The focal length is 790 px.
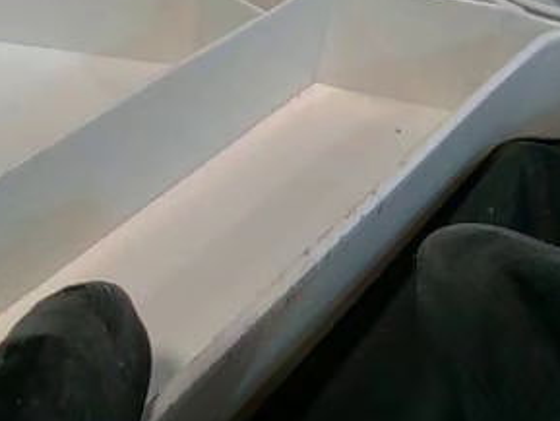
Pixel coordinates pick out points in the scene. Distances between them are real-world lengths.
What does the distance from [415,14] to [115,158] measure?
3.53 inches

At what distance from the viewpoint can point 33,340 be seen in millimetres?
80

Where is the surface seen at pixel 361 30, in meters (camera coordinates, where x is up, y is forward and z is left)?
(0.046, 0.202, -0.021)

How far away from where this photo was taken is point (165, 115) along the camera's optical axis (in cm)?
16.0

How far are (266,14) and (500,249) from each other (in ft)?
0.35

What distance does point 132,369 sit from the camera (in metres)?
0.09

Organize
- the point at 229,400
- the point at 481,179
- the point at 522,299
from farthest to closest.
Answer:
1. the point at 481,179
2. the point at 229,400
3. the point at 522,299

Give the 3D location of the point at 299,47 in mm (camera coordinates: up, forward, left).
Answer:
(40, 195, -5)

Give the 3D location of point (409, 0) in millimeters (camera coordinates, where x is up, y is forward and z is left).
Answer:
(52, 197, -32)

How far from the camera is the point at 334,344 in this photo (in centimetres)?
13.9

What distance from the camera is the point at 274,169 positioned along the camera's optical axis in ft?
0.59

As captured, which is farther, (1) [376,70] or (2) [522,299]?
(1) [376,70]

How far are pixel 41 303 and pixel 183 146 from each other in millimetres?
80

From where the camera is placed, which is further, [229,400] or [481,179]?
[481,179]

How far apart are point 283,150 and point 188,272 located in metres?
0.05

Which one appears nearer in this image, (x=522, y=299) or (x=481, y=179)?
(x=522, y=299)

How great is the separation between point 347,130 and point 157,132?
0.177ft

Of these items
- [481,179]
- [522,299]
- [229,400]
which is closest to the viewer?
[522,299]

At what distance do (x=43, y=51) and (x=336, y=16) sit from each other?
7.9cm

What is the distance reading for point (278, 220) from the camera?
16.7 cm

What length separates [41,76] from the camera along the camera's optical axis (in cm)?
19.9

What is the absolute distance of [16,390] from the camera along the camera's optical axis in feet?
0.23

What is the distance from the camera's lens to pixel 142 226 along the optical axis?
15.8 cm
